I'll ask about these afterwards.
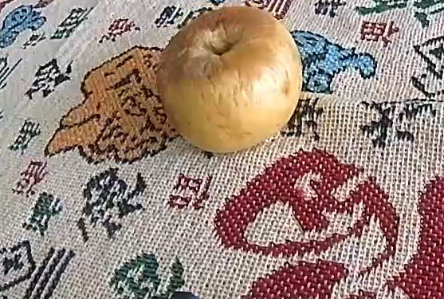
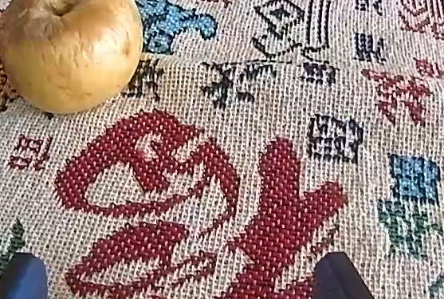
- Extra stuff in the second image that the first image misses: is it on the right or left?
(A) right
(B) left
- A
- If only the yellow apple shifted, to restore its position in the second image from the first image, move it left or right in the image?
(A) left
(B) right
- A
